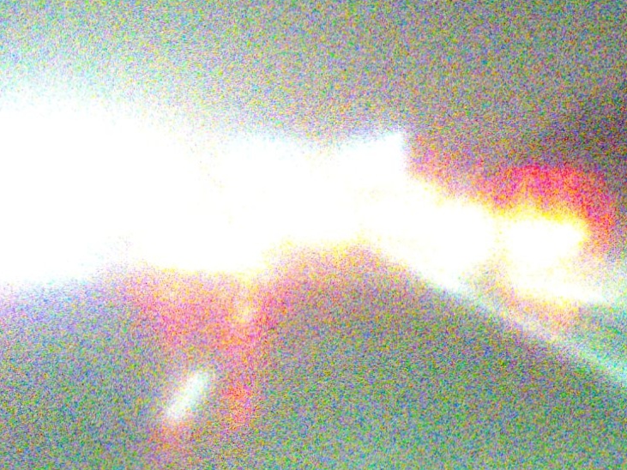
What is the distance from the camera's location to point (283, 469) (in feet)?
54.4

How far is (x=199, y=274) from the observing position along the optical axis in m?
53.7

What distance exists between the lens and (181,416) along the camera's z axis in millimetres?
21397

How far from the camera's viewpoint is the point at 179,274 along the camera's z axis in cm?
5371

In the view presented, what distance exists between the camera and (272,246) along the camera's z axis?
5382 cm
